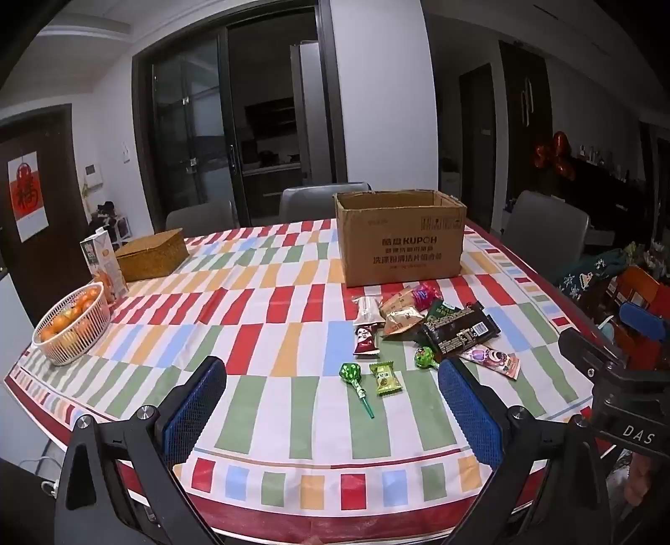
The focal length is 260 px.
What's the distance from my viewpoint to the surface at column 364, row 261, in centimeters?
About 45.3 centimeters.
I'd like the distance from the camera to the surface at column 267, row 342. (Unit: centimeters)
About 37.2 centimeters.
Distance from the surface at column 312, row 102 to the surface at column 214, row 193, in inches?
About 37.5 inches.
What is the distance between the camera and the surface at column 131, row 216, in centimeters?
About 162.1 centimeters.
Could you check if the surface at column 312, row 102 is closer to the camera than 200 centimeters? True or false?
True.
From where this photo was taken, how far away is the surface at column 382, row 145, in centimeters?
About 138.6 centimeters.
